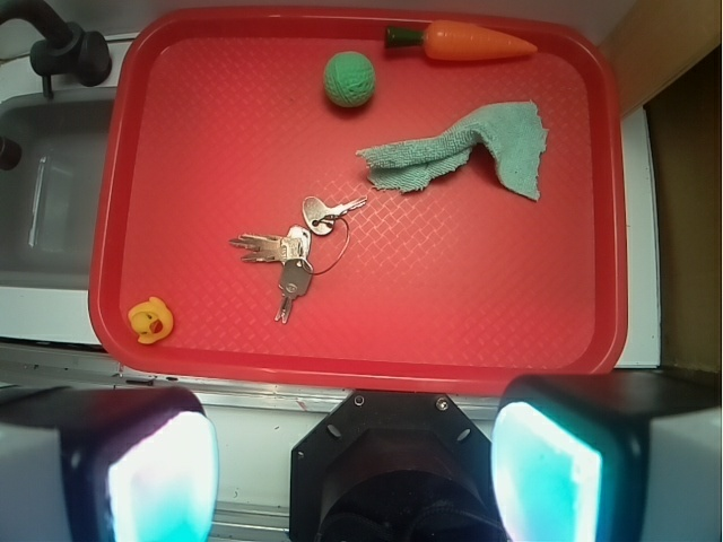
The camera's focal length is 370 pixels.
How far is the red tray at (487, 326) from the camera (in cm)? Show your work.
Physical size ≈ 42.6 cm
Edge pixels: (103, 185), (623, 212)
Size in pixels = √((623 - 103)² + (212 - 185)²) = 521 px
Distance from the camera = focal length × physical size / size in pixels = 370 × 42.6 / 521 = 30.3 cm
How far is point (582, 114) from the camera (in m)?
0.31
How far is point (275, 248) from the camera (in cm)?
30.0
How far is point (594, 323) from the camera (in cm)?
29.5
